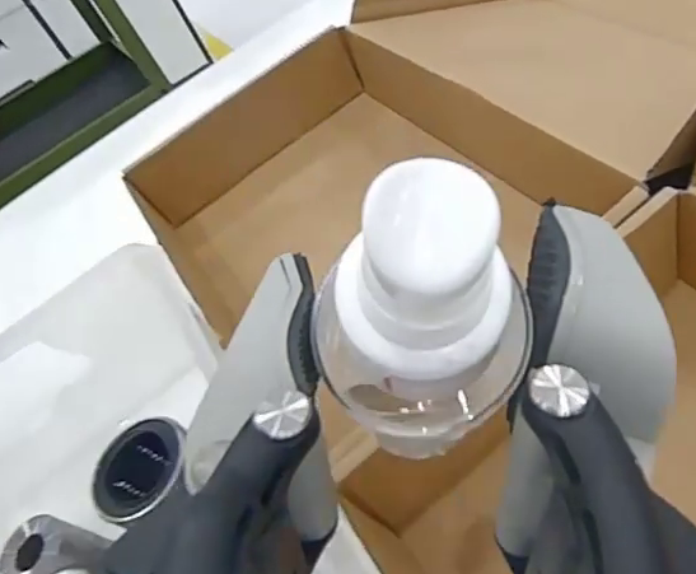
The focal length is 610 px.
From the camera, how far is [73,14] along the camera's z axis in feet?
6.088

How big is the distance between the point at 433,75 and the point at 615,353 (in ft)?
1.145

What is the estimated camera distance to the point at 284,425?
9.0 centimetres

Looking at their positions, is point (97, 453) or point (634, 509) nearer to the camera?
point (634, 509)

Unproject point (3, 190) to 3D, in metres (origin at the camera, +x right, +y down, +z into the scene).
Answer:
(-0.538, -0.150, 1.012)

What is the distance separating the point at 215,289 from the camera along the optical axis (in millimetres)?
455

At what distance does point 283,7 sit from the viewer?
227.7 cm

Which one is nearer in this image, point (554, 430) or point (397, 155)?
point (554, 430)

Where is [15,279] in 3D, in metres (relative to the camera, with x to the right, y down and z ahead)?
(-0.296, -0.007, 0.582)

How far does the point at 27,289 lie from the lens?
56.6 centimetres

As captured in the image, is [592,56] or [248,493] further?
[592,56]

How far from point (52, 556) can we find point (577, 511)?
32.0cm

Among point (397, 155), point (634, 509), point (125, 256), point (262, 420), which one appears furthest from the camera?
point (397, 155)

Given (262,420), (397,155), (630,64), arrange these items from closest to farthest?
(262,420) < (630,64) < (397,155)

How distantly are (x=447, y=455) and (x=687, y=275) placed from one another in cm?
15.9

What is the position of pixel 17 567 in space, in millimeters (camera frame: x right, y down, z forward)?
(-166, 140, 329)

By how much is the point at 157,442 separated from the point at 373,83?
0.329 m

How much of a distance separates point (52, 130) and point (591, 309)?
50.39 inches

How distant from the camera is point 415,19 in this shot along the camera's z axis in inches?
19.67

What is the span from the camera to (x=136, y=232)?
553 mm

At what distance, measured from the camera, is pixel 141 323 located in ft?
1.293

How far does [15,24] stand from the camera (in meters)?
1.831

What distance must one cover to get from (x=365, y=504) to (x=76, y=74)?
4.210 ft
